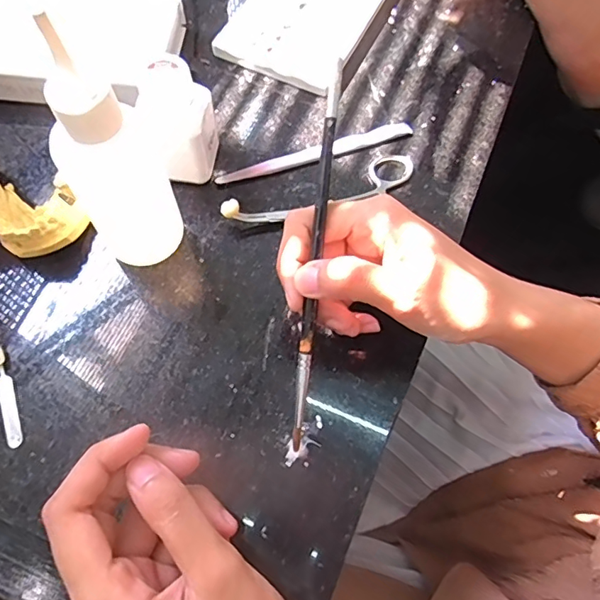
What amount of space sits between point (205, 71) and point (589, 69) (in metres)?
0.300

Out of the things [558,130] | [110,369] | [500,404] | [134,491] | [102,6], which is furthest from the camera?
[558,130]

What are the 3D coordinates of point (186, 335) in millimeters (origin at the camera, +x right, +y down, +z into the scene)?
(-65, 20, 284)

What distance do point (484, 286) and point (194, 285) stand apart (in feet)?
0.534

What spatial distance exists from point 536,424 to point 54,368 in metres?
0.400

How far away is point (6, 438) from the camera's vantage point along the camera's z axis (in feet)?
0.846

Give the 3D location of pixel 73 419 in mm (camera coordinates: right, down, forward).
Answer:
(-120, 63, 263)

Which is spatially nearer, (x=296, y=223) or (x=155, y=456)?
(x=155, y=456)

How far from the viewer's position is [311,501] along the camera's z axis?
24.9 centimetres

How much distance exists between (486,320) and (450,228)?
0.319 ft

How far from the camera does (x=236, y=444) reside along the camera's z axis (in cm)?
25.9

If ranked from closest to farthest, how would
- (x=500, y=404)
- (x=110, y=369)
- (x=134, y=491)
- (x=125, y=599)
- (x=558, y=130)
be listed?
(x=125, y=599) < (x=134, y=491) < (x=110, y=369) < (x=500, y=404) < (x=558, y=130)

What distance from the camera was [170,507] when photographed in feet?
0.619

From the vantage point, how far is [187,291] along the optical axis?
296 millimetres

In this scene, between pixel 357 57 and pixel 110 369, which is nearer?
pixel 110 369

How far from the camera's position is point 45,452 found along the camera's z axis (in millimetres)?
256

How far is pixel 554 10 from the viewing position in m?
0.387

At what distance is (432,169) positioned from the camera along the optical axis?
1.116 feet

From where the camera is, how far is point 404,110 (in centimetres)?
36.2

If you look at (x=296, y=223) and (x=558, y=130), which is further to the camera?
(x=558, y=130)

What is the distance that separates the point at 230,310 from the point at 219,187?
9.0 cm

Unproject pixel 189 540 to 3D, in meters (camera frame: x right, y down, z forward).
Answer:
(-0.042, 0.090, 0.186)

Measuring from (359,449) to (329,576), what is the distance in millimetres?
61
